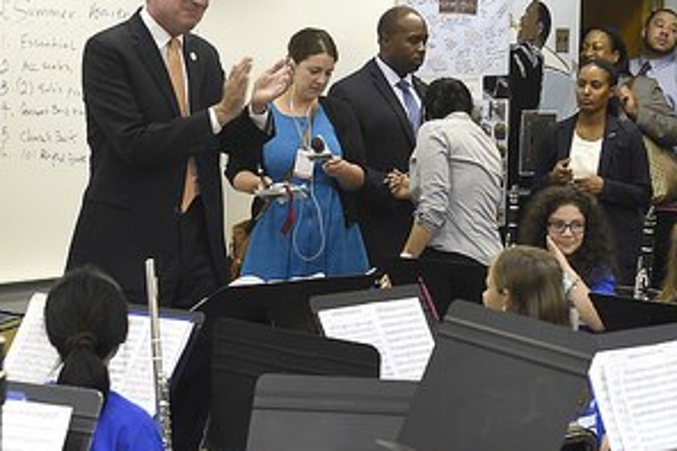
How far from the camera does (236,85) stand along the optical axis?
504 cm

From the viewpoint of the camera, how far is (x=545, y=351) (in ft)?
10.2

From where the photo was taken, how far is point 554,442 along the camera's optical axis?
304cm

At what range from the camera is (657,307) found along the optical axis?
462 centimetres

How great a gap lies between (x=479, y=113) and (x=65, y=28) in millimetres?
2337

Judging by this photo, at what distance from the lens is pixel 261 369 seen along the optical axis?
170 inches

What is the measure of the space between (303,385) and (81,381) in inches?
16.5

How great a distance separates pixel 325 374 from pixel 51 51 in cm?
268

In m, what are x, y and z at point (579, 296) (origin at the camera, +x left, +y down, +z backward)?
(-0.65, 0.19, -4.91)

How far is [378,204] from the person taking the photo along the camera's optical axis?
6.59 metres

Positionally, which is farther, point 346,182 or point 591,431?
point 346,182

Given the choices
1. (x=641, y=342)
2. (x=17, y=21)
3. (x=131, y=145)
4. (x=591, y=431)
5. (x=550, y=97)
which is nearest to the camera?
(x=641, y=342)

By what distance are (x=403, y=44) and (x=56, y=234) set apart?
146 cm

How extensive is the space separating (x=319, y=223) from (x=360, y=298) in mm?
1842

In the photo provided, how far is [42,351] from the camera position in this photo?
13.9 ft

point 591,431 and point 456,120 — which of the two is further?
point 456,120

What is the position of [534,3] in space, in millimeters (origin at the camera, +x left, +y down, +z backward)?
(-931, -1056, -8649)

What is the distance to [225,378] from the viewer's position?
4.47m

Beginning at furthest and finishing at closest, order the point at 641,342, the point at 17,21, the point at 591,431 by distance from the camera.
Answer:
the point at 17,21
the point at 591,431
the point at 641,342

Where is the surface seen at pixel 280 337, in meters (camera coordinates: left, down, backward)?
(0.14, 0.26, -4.22)

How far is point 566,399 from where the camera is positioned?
306 cm

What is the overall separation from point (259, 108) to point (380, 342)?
4.01 ft
